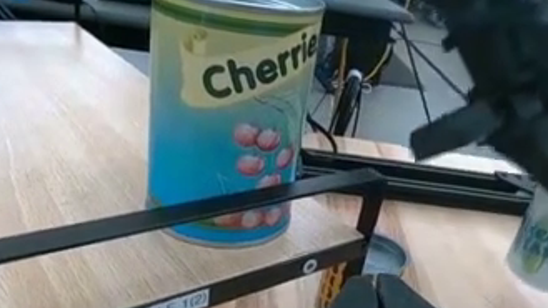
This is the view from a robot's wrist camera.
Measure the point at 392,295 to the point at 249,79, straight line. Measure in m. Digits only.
0.130
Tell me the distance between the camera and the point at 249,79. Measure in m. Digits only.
0.205
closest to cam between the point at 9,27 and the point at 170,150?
point at 170,150
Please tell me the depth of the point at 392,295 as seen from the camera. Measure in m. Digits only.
0.090
